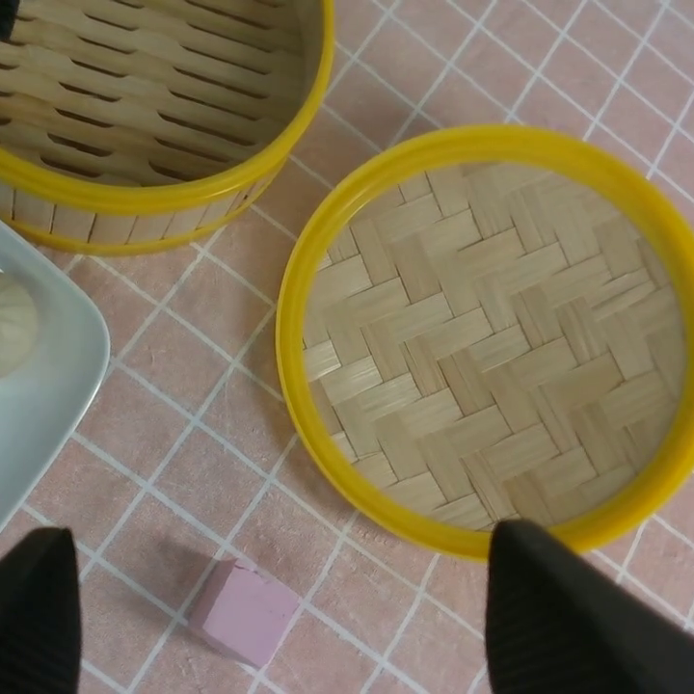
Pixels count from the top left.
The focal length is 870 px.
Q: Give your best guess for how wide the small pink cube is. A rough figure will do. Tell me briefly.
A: 42 mm or so.
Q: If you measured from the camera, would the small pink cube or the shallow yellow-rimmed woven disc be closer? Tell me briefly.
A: The small pink cube sits closer.
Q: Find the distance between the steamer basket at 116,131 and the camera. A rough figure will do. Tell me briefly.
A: About 443 mm.
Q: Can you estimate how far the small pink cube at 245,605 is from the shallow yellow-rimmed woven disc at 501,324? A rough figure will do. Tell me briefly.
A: Estimated: 206 mm.
